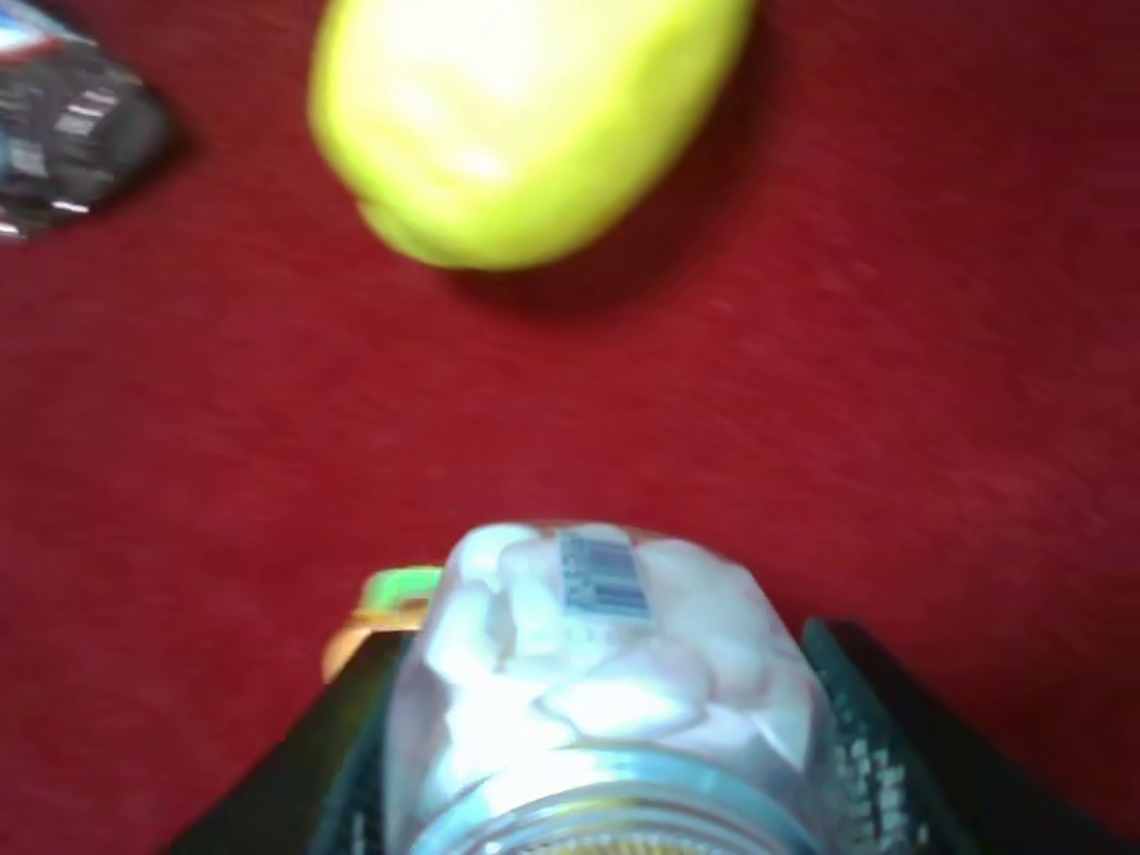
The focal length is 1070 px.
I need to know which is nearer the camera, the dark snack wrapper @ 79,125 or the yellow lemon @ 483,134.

The yellow lemon is the nearer one.

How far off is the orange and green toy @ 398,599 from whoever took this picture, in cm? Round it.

The depth is 22 centimeters.

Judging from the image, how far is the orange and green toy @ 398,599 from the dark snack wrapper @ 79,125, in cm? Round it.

Approximately 11 centimeters.

